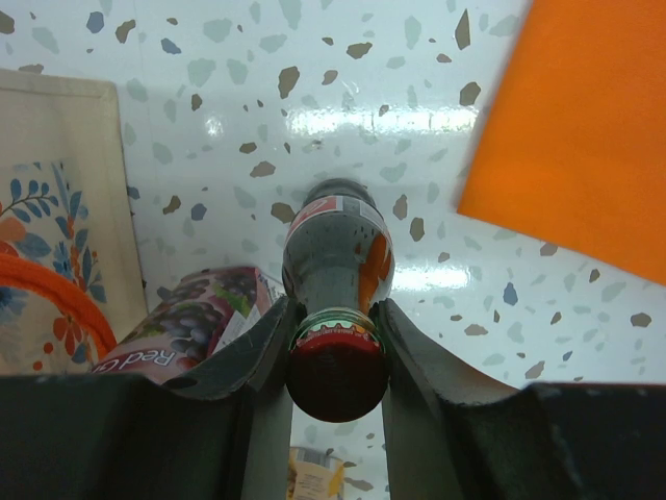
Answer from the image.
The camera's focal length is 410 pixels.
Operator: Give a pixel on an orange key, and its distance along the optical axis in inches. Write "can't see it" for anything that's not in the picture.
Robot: can't see it
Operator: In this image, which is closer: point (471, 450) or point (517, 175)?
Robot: Point (471, 450) sits closer.
